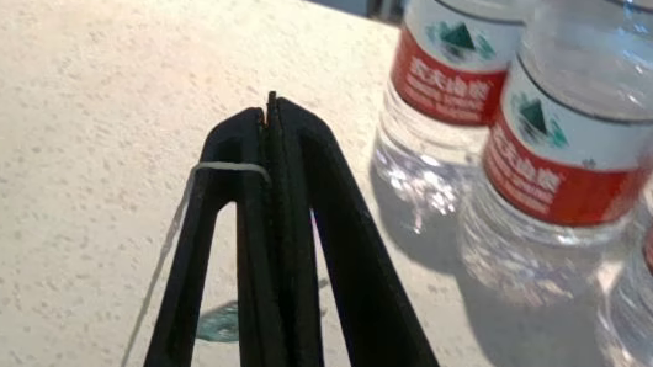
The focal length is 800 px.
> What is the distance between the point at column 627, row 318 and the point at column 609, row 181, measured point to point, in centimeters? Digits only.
6
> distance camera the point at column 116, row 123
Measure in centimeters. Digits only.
43
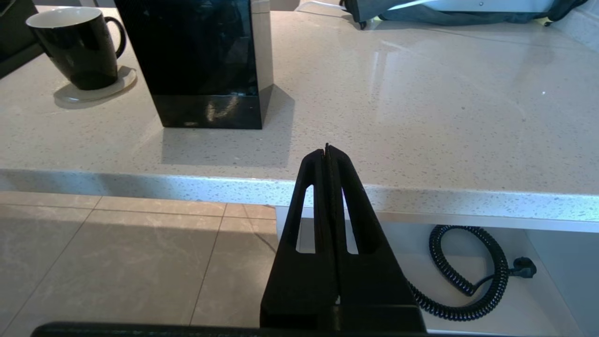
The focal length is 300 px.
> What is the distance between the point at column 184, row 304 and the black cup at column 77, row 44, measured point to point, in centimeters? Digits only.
96
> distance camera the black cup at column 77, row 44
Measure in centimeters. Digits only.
40
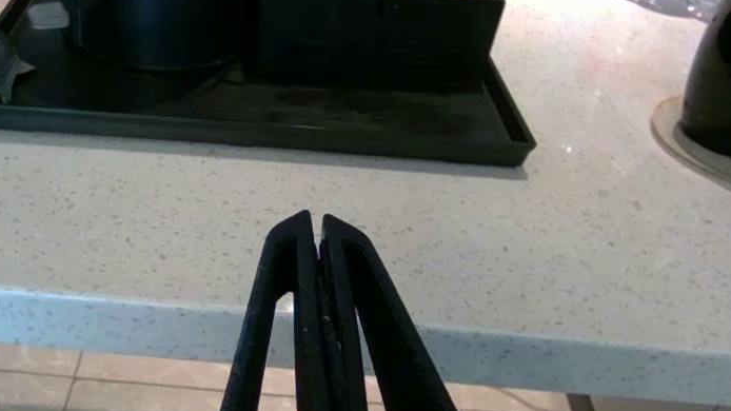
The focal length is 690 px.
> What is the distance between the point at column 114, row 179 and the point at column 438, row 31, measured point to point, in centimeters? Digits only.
25
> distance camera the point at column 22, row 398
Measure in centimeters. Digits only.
119
